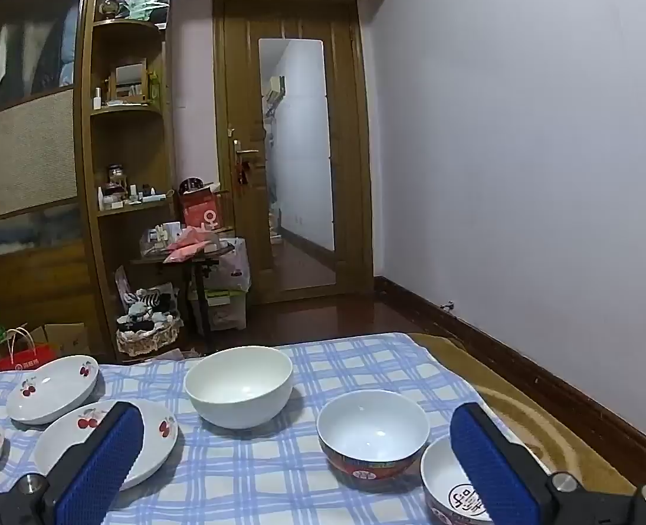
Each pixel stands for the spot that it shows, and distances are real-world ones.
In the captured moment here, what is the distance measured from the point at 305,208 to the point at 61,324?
4.971 ft

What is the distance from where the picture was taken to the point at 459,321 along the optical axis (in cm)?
160.0

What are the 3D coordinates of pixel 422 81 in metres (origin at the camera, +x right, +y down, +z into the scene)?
(0.512, -0.929, 1.653)

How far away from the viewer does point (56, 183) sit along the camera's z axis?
1.191m

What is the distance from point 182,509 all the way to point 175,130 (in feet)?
6.493

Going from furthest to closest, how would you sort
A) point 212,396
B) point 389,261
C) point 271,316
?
1. point 389,261
2. point 271,316
3. point 212,396

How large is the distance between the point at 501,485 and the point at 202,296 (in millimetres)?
1491

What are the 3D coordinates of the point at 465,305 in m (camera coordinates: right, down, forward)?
(0.651, 0.186, 1.569)

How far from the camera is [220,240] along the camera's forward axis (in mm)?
1474

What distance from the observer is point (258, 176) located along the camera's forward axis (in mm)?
2042

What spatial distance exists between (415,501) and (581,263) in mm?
1023

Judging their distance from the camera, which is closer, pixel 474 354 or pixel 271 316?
pixel 474 354

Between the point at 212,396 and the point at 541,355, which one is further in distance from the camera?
the point at 541,355

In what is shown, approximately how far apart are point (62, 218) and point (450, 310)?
1852 millimetres

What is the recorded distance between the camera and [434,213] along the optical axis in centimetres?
174.5

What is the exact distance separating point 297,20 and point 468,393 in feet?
7.494

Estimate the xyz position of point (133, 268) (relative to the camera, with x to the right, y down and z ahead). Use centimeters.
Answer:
(-89.8, 1.1, 157.2)

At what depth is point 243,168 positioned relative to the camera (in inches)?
78.82

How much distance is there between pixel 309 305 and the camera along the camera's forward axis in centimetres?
220.8

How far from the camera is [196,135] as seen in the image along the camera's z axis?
1882 millimetres

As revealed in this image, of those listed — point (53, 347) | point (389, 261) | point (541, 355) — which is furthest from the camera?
point (389, 261)

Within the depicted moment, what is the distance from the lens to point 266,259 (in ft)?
7.062

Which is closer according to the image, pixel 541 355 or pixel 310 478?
pixel 310 478
